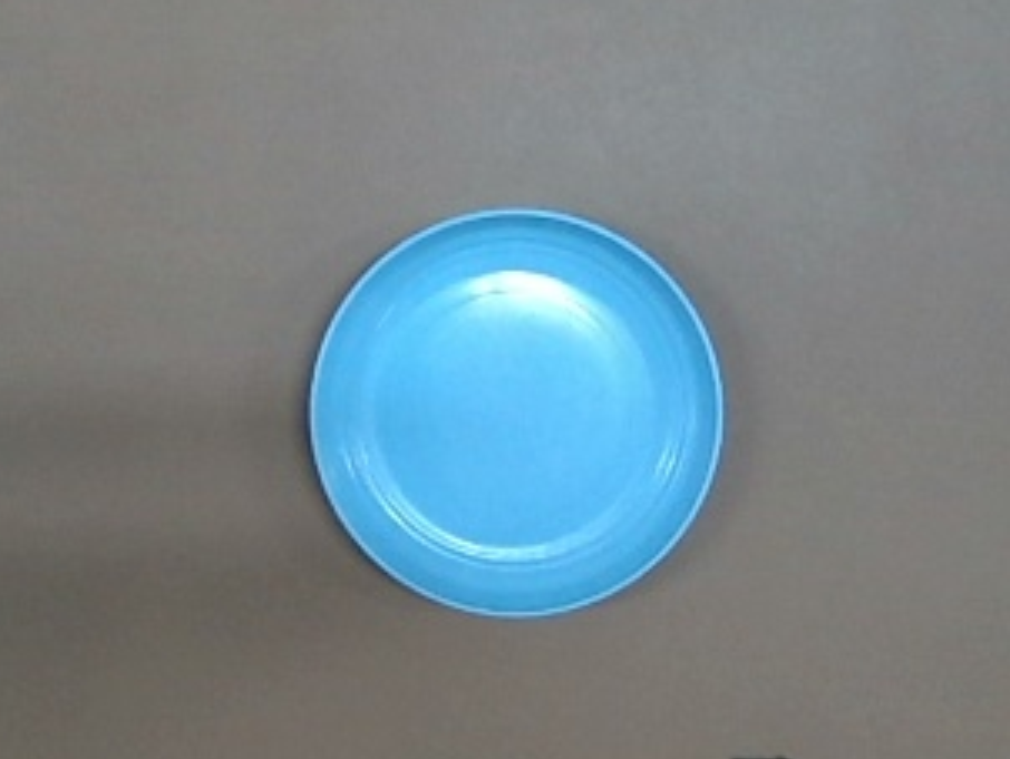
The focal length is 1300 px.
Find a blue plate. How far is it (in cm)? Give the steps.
Position in the image: (513, 389)
Endpoints: (312, 414), (720, 414)
Size in the image = 720 − 312 = 408 px
Actual size ≈ 19.6 cm
Distance from the camera = focal length × actual size ÷ size in the image = 1300 × 19.6 ÷ 408 = 62.5 cm
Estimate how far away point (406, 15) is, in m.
0.63
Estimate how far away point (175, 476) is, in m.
0.65
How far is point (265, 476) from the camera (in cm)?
64.9
